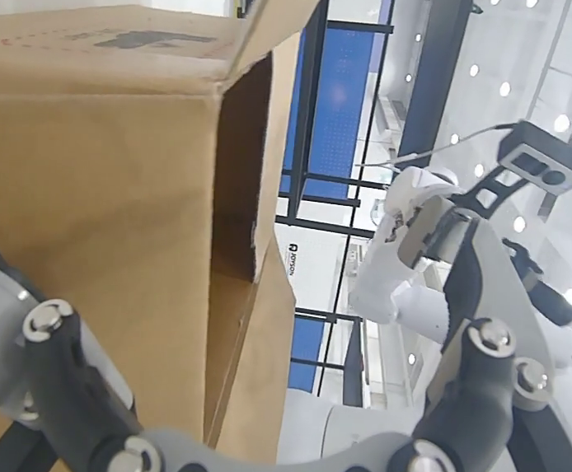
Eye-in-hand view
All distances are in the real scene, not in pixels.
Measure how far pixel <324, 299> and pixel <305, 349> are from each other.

Roughly 91.4cm in a straight line.

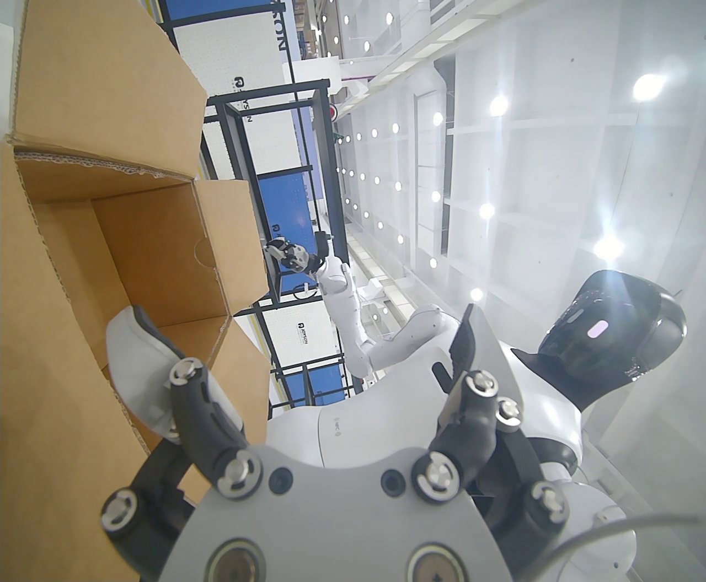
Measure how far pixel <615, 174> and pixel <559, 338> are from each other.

Roughly 496.5cm in a straight line.

